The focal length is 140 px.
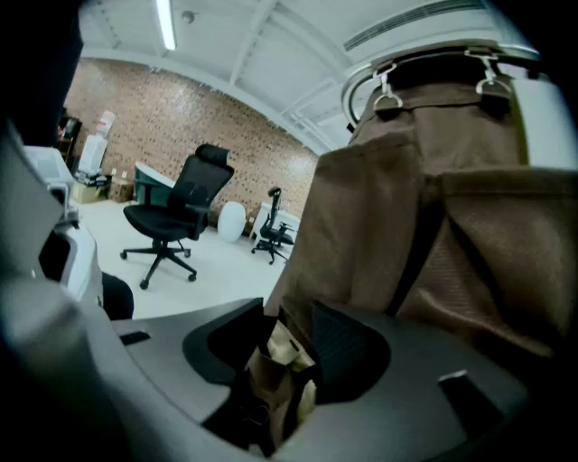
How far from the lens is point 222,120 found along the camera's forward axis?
1.894 m

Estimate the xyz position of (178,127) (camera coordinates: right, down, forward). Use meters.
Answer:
(-1.865, -1.733, 1.602)

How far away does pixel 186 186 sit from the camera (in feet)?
3.271

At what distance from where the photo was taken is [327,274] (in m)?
0.102

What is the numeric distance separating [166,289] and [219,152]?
3.892 feet

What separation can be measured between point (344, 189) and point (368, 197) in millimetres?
23

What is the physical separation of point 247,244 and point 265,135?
2102 mm

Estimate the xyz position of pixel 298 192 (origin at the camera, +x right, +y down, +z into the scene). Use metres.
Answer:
(0.212, -0.840, 2.987)

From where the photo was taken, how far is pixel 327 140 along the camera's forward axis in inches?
95.52

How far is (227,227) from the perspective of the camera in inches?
86.51

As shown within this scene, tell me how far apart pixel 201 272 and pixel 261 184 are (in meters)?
1.970

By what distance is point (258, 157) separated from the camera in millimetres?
2399

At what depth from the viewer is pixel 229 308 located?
7.1cm

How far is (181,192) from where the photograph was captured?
98.3 centimetres

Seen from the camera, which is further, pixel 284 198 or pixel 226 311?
pixel 284 198

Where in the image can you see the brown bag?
(433, 207)

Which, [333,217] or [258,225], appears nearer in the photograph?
[333,217]
